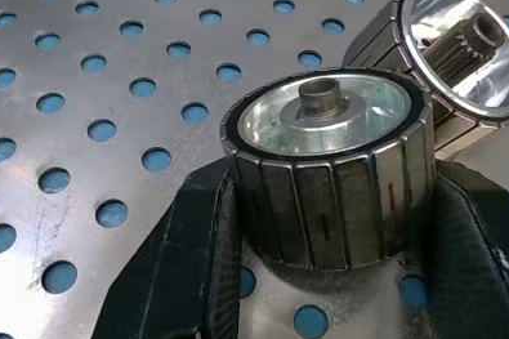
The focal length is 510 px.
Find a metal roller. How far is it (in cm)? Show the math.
Position in the image: (329, 148)
Edge pixels: (236, 182), (433, 157)
Apparent span = sqrt((433 - 236)^2 + (182 - 157)^2) = 199 px
Real span ≈ 3.3 cm
Distance from the camera = focal length * real span / apparent span = 510 * 3.3 / 199 = 8.5 cm
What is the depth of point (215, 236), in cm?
7.2
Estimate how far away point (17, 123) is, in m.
0.116
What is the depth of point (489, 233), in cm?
7.0
